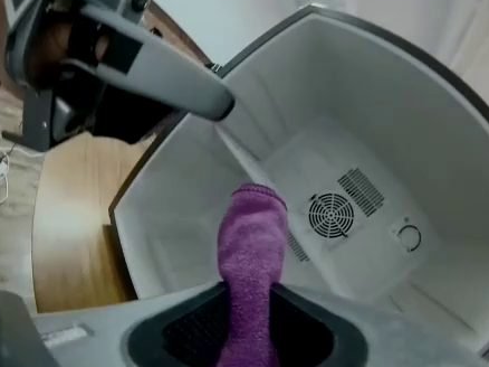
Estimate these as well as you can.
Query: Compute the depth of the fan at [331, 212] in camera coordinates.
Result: 0.283 m
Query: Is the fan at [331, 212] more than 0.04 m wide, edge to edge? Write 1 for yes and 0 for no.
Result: 1
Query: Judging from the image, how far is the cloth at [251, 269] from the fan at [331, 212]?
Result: 0.233 m
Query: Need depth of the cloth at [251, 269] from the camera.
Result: 0.100 m
